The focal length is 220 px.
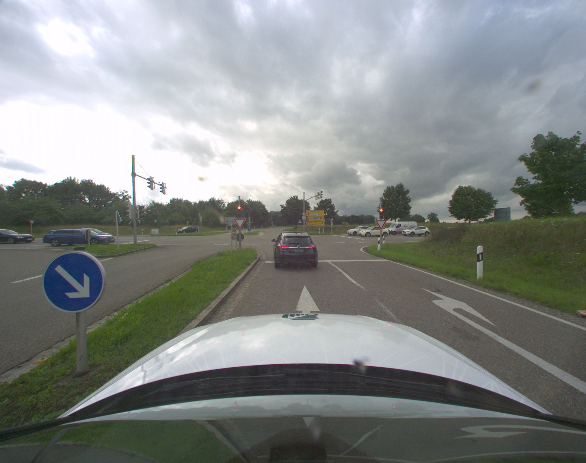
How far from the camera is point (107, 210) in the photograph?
50.2 m

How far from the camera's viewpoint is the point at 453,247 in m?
12.3

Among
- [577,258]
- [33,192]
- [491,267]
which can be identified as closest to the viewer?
[577,258]

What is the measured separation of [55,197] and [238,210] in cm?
4358

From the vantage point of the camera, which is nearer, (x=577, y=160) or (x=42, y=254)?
(x=577, y=160)

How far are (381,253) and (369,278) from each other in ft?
22.9

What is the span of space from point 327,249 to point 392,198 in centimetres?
3923

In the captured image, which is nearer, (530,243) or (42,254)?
(530,243)

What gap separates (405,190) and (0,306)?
55.4 metres

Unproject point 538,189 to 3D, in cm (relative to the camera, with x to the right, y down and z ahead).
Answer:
(1564, -259, 1418)

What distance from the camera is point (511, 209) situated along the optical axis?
4807cm

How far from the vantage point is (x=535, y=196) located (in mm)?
14396

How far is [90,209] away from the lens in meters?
51.5

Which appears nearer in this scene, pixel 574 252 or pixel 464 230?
pixel 574 252

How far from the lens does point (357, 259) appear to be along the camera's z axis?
11.3 m

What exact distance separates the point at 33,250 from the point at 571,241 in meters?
31.5

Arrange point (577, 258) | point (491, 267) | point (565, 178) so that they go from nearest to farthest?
point (577, 258) → point (491, 267) → point (565, 178)

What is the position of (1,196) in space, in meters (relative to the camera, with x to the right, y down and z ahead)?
(-63.80, -7.29, 47.40)

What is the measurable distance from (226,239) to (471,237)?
2499 centimetres

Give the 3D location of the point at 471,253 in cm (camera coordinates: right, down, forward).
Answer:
(840, 111, 1054)

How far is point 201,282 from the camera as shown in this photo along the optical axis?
19.8ft

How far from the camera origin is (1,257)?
13506mm

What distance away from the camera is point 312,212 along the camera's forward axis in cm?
4049
